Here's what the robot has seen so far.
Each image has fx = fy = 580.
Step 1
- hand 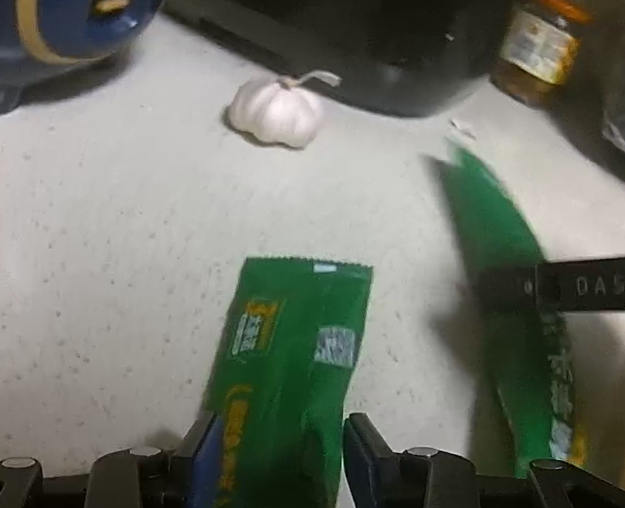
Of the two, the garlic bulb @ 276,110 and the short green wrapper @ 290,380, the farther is the garlic bulb.
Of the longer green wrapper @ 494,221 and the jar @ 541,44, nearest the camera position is the longer green wrapper.
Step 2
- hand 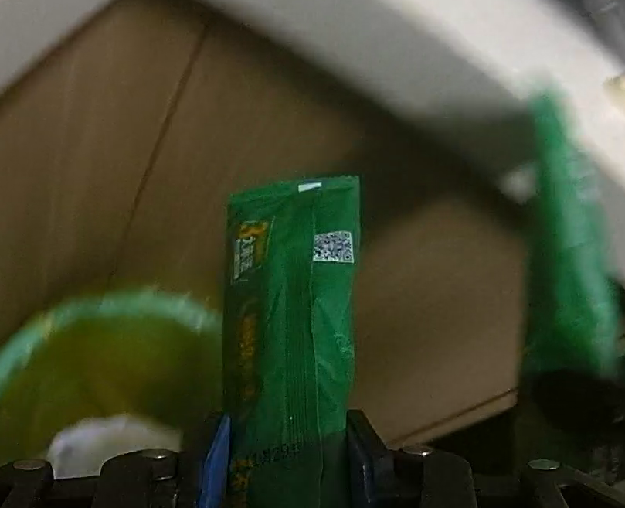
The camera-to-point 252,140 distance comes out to 0.364 meters.
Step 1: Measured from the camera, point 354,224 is 0.305 meters away.
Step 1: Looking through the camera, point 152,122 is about 0.328 meters away.
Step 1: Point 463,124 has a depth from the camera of 0.451 meters.
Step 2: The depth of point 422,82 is 0.278 meters.
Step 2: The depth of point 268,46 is 0.307 meters.
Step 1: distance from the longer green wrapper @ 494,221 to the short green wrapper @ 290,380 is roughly 0.177 meters
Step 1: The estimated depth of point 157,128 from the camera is 0.324 meters.
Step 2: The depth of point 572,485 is 0.084 meters.
